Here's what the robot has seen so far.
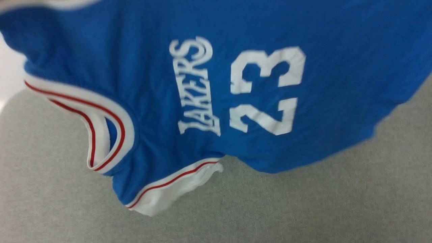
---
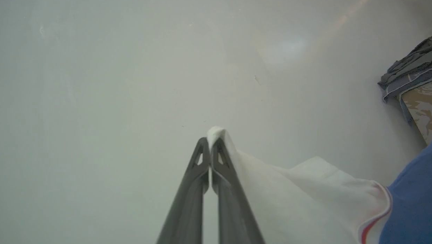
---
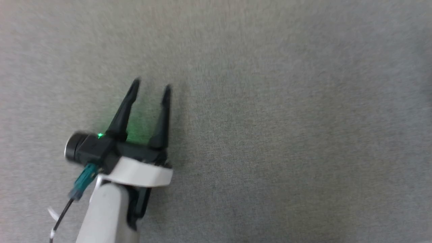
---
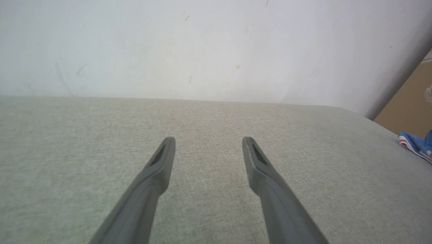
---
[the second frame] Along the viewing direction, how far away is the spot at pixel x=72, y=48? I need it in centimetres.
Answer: 55.4
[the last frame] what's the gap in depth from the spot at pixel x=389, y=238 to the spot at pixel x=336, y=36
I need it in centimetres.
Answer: 39.9
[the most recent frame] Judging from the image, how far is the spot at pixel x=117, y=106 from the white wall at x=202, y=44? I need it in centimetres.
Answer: 25.1
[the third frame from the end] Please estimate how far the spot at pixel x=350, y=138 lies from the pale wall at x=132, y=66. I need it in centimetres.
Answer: 92.7
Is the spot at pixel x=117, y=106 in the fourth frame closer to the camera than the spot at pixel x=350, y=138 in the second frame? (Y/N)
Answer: Y
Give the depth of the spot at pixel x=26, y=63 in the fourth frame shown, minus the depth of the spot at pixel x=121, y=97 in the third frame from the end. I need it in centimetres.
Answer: -24.5
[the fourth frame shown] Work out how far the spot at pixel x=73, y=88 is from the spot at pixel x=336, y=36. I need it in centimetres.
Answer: 72.6
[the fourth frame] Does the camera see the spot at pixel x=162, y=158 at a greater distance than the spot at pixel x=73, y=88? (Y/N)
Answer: N
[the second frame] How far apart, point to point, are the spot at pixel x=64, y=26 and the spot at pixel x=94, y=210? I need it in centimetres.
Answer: 61.2
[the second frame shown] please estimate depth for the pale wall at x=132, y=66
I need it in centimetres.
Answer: 58.7
